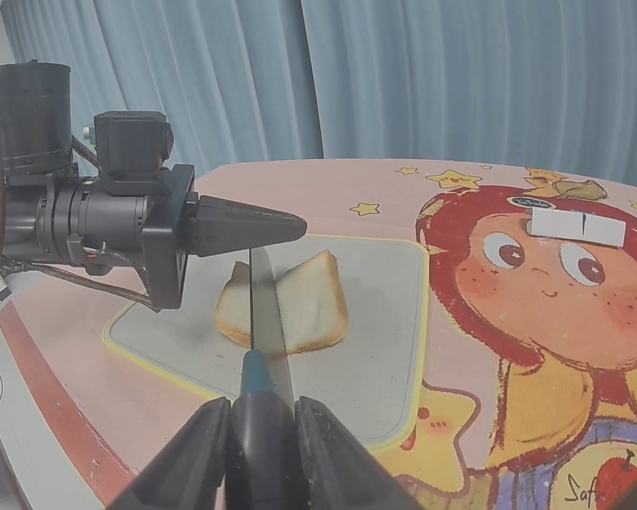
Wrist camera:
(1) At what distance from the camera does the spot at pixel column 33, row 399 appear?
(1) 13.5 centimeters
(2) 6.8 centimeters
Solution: 1
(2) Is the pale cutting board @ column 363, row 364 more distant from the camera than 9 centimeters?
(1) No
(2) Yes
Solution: 2
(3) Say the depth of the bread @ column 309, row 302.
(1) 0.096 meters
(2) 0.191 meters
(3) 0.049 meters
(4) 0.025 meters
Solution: 2
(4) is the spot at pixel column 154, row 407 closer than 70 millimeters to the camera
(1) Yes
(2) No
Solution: 2
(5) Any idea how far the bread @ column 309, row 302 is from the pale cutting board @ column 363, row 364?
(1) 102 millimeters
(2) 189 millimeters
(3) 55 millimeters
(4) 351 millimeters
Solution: 3
